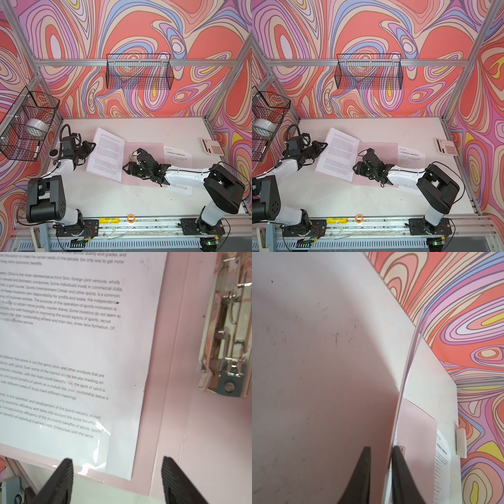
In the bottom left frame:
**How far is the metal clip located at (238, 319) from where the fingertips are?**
Approx. 4.8 inches

